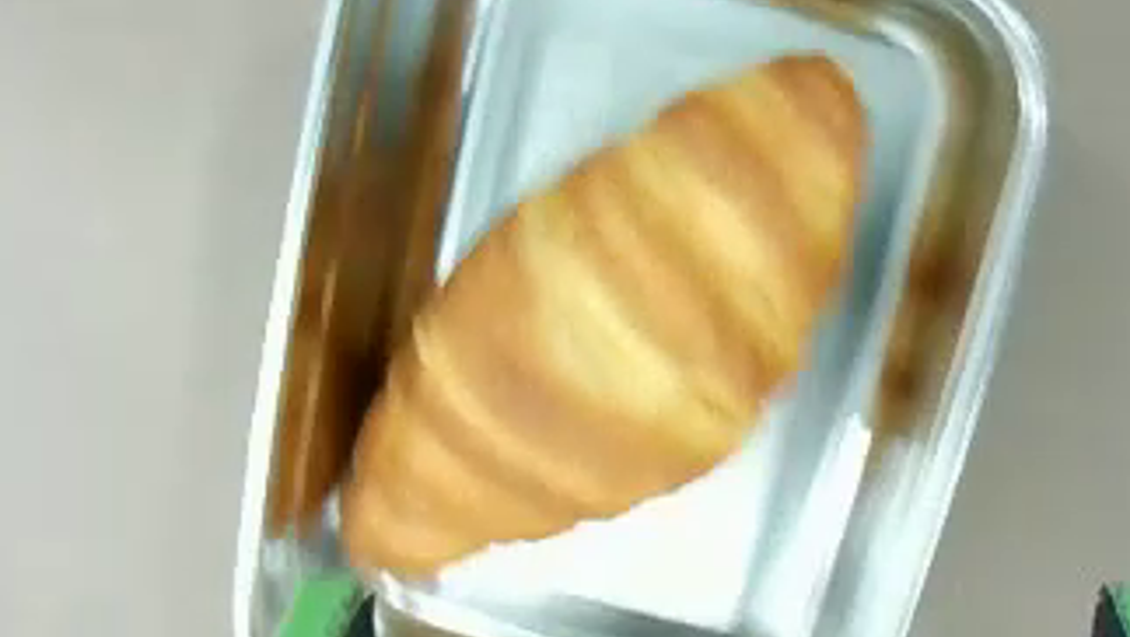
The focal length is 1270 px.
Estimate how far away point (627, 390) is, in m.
0.231
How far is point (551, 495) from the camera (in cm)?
24.1
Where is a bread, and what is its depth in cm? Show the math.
Location: (613, 341)
Endpoints: (521, 200), (702, 471)
Span in pixels = sqrt((702 - 521)^2 + (471 - 200)^2) = 326 px
Physical span: about 6.2 cm
Distance from the camera = focal length * physical span / span in pixels = 1270 * 6.2 / 326 = 24.2 cm
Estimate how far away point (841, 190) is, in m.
0.238
